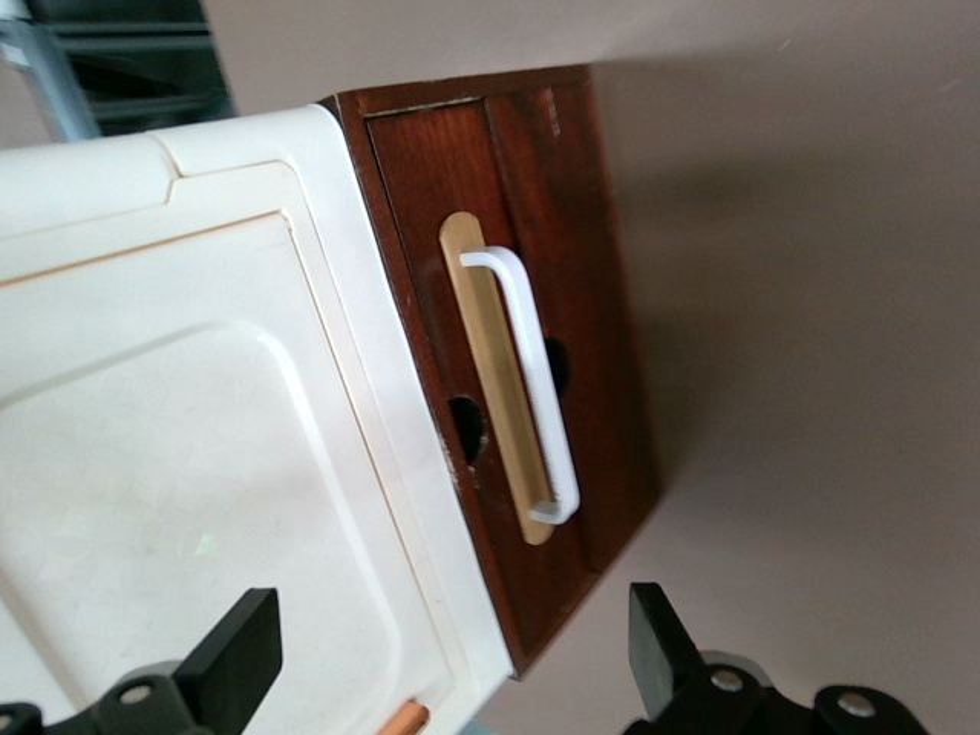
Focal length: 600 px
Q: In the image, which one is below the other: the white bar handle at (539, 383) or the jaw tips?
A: the jaw tips
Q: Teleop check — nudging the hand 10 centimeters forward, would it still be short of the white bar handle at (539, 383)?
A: yes
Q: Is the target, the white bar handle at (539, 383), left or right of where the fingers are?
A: right
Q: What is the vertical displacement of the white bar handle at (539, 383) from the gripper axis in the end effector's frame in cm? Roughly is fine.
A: up: 2 centimeters
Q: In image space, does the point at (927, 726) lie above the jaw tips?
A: no
